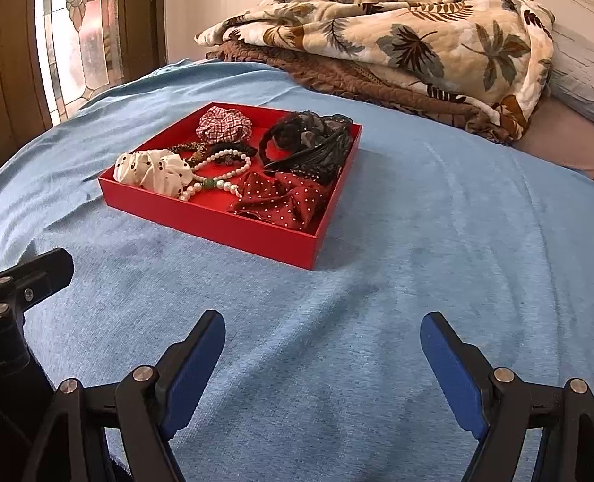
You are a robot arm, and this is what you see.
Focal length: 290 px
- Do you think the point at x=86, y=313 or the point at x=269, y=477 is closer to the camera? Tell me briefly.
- The point at x=269, y=477, I think.
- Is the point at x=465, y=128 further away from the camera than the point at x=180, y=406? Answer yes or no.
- yes
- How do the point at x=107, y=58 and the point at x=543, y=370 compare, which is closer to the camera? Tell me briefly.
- Closer: the point at x=543, y=370
